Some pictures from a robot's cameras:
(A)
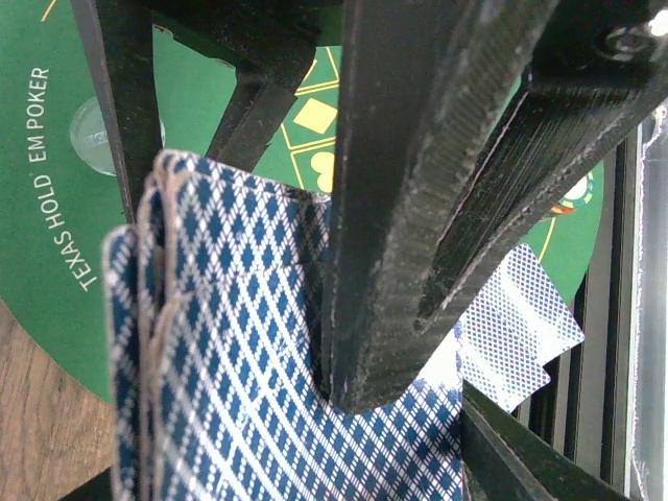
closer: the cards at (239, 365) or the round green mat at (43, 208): the cards
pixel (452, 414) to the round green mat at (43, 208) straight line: 300 millimetres
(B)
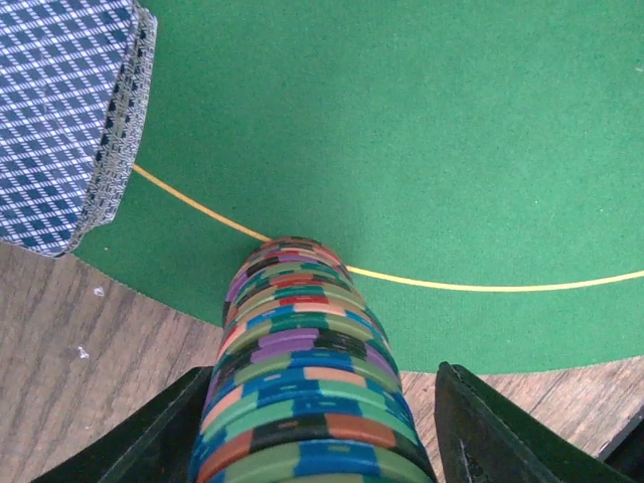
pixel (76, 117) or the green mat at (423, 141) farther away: the green mat at (423, 141)
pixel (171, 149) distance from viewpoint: 118 millimetres
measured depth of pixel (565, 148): 124 millimetres
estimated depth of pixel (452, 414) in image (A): 79 millimetres
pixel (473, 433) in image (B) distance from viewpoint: 73 millimetres
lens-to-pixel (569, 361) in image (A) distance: 309 millimetres
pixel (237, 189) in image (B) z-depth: 123 millimetres
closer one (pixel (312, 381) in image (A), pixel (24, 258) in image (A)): pixel (312, 381) in image (A)
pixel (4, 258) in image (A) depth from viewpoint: 263 millimetres
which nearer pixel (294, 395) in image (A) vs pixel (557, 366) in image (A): pixel (294, 395) in image (A)
